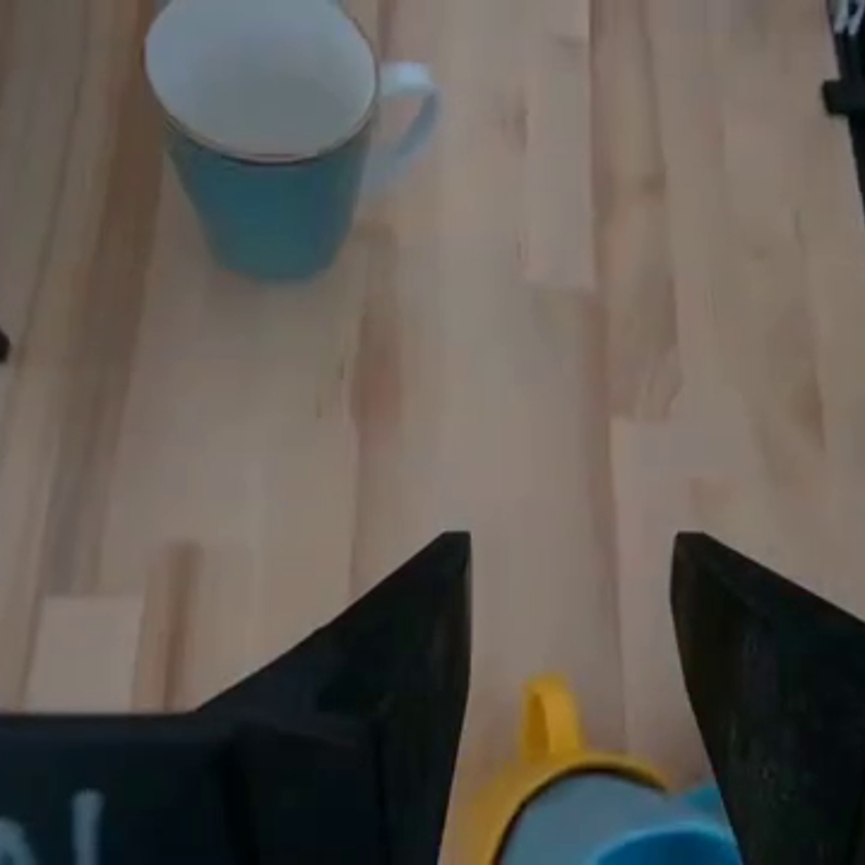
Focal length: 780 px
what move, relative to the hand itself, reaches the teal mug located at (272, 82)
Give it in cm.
left 10.9, up 8.5 and forward 24.5

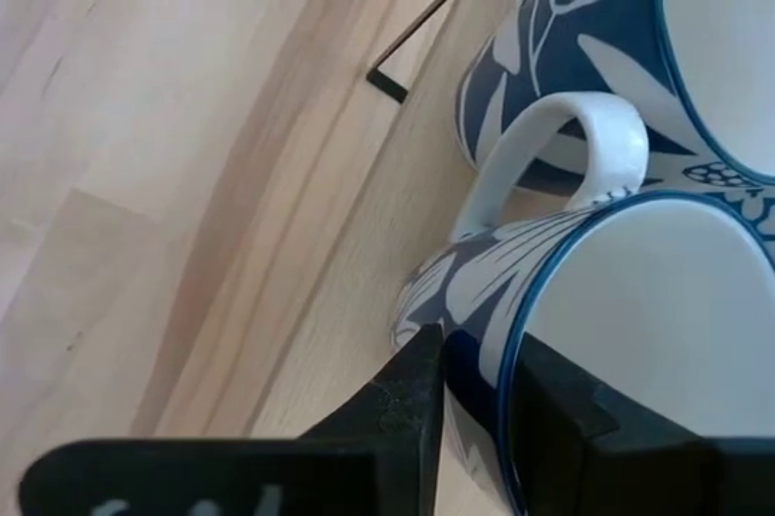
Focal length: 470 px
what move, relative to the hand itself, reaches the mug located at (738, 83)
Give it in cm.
right 7.8, up 5.7 and forward 4.5

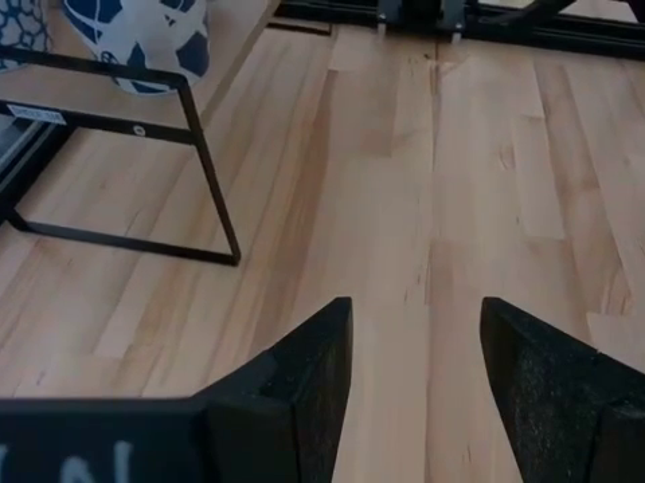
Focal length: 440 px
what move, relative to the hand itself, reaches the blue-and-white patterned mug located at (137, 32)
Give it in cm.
left 14.6, up 8.5 and forward 16.5

